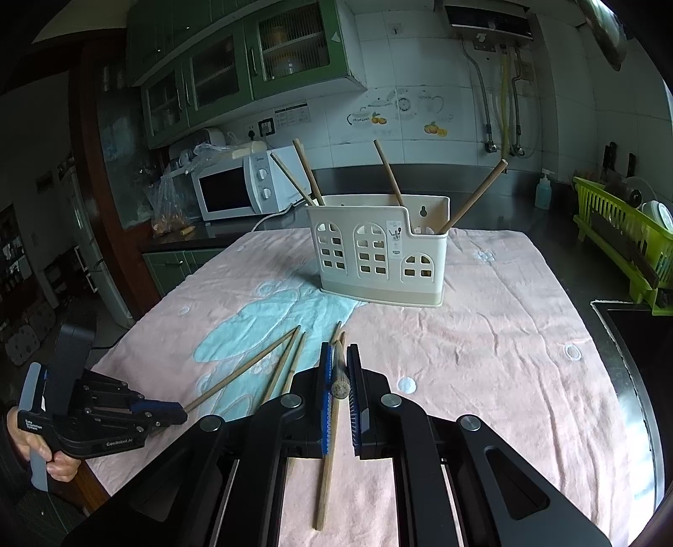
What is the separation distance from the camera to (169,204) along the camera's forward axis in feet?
3.468

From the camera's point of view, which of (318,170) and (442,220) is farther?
(318,170)

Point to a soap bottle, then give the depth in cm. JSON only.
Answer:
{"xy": [543, 192], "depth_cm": 70.2}

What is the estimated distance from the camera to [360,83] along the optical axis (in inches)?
29.68

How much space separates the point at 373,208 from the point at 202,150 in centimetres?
97.1

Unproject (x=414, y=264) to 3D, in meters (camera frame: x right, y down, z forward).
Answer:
(0.102, -0.029, 0.324)

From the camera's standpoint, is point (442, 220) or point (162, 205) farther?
point (162, 205)

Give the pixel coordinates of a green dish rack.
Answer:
(622, 235)

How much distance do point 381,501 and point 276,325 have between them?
27.2cm

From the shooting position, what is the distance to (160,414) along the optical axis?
185mm

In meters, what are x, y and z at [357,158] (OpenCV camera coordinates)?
(0.100, -0.575, 1.061)

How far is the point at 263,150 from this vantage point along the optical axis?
3.491 ft

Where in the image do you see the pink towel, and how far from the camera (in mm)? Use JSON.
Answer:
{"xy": [483, 358], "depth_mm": 254}

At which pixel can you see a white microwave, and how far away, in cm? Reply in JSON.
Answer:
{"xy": [236, 189], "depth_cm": 92.0}

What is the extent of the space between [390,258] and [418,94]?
0.949 meters

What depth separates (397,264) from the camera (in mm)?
333

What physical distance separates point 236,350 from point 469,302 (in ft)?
1.102

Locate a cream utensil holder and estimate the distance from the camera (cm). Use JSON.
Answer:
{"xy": [378, 252], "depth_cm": 33.4}

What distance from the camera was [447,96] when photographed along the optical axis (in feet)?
2.570

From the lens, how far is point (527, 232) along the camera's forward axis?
559mm

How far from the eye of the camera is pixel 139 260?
1.068 meters
